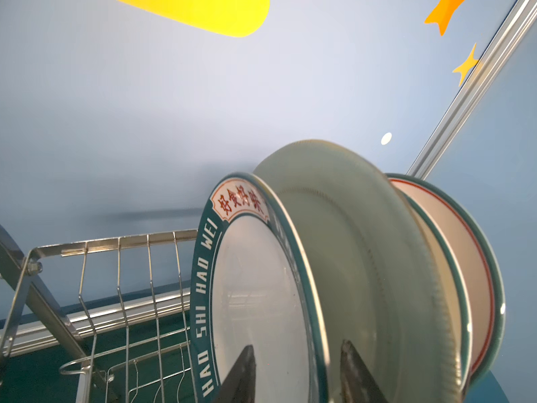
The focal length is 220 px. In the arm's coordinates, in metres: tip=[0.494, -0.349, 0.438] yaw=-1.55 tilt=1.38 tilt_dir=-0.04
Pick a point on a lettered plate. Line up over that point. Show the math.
Lettered plate: at (246, 270)
Spot straight below the gripper: (297, 346)
Offset right in the picture ~ -0.026 m
Offset up in the picture ~ 0.061 m
Picture right, in the arm's axes = (cos(yaw), sin(yaw)) = (cos(-1.55), sin(-1.55)) = (0.021, -1.000)
Picture up, in the arm's axes = (-sin(yaw), cos(yaw)) = (1.000, 0.021)
Move = offset right * picture right + offset up * picture up = -0.026 * (0.021, -1.000) + 0.061 * (1.000, 0.021) = (0.060, 0.027) m
Goal = tip + move = (0.494, -0.349) + (0.060, 0.027) = (0.554, -0.322) m
Length of the move = sqrt(0.060**2 + 0.027**2) = 0.066 m
Lined up before moving (within 0.02 m)? 0.066 >= 0.02, so no
